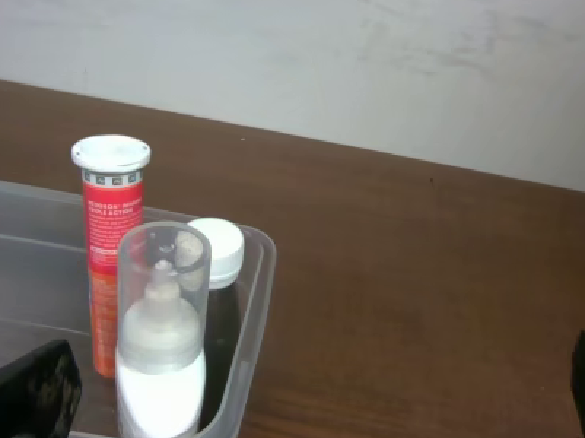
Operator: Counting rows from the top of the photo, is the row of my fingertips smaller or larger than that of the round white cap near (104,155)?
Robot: larger
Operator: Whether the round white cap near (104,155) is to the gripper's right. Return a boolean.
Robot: false
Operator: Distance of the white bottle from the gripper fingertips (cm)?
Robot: around 8.2 centimeters
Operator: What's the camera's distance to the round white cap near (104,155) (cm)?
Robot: around 21.4 centimeters
